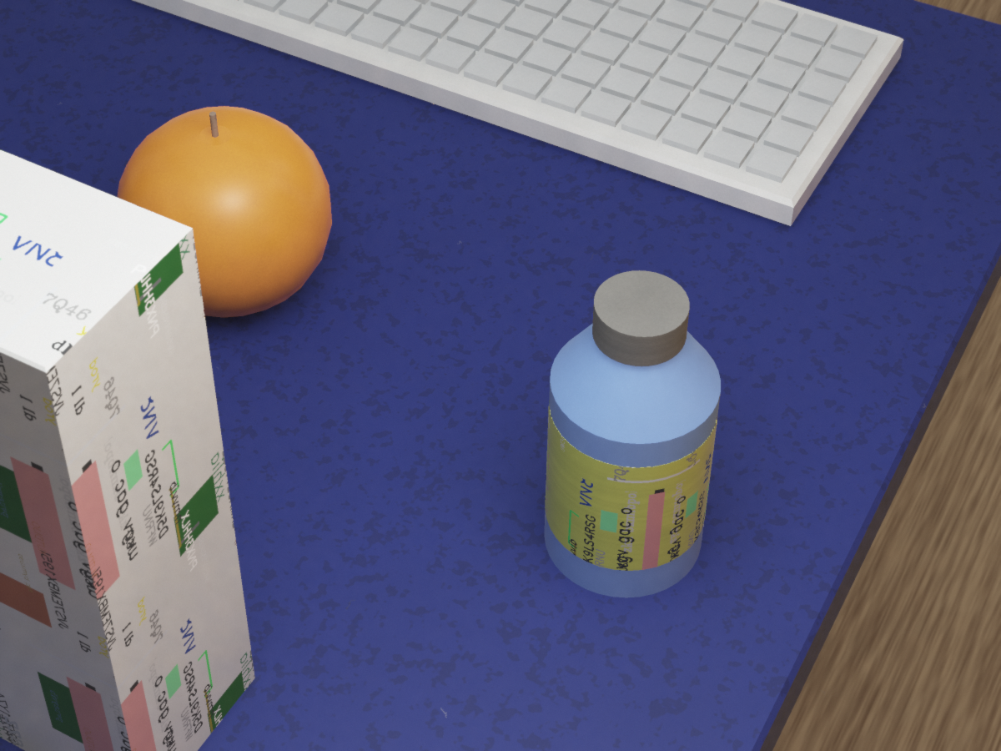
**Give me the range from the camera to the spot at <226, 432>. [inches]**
That's 28.9 inches.

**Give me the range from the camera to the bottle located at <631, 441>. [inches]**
That's 24.6 inches.

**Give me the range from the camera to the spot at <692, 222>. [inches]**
That's 32.2 inches.

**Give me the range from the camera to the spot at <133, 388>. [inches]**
That's 20.3 inches.

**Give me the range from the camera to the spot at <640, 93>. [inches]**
That's 33.6 inches.

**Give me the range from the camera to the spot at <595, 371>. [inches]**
That's 24.7 inches.

